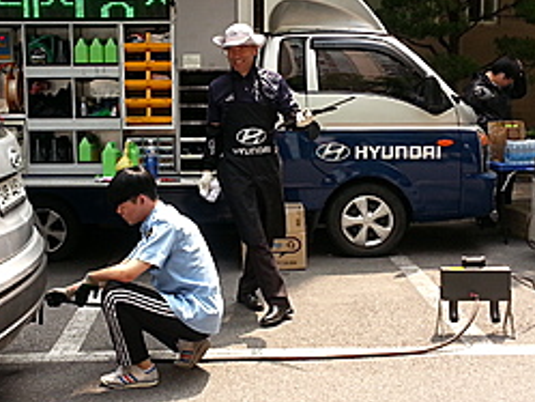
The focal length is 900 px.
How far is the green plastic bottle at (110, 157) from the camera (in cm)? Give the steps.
Edge pixels: (114, 142), (104, 177)
Real span ~ 30.4 cm
Span in pixels = sqrt((114 - 104)**2 + (177 - 142)**2) = 36 px
Depth = focal length * real span / span in pixels = 900 * 30.4 / 36 = 760.0 cm
